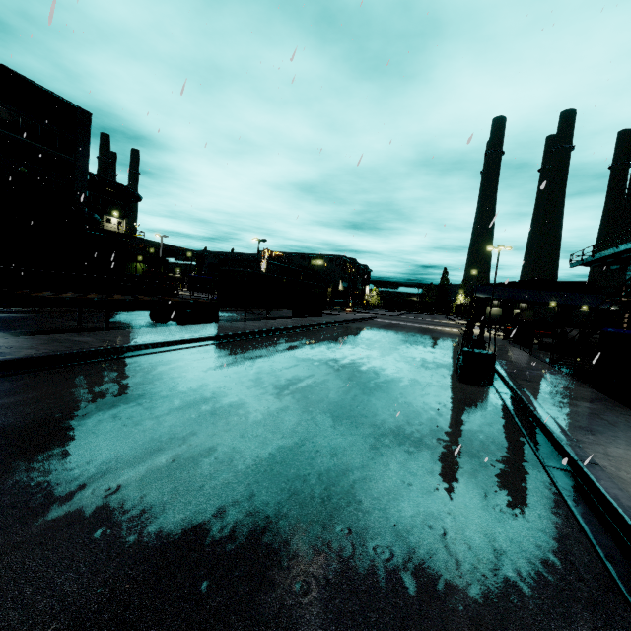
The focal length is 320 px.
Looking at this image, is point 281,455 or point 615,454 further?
point 615,454

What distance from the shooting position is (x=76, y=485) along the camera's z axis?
369 centimetres

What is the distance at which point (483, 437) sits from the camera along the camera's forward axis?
6.43m

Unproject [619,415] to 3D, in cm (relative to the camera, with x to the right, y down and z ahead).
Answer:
(783, 258, 812)

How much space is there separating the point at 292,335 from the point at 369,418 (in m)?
12.0

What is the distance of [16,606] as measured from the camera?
2320 mm

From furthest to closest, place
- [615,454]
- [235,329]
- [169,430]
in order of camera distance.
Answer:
[235,329] → [615,454] → [169,430]

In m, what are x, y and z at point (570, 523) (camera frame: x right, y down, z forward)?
(3.22, 2.62, 3.98)

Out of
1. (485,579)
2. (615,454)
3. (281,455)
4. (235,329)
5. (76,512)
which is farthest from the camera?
(235,329)

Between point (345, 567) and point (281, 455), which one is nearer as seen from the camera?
point (345, 567)

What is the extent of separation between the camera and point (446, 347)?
68.0 ft

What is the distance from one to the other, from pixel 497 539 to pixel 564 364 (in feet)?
59.2

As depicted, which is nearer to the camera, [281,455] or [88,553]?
[88,553]

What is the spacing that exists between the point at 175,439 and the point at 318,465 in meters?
2.32

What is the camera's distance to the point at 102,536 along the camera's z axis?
3.02 m

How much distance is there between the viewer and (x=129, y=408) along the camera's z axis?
5.97 meters

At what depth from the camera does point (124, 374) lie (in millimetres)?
8000

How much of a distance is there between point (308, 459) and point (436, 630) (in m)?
2.58

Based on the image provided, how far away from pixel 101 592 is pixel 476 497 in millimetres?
4316

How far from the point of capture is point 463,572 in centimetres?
306

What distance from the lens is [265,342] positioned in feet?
49.4

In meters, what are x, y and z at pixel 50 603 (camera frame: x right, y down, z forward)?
(-1.99, 2.16, 2.37)

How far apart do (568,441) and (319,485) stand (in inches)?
197
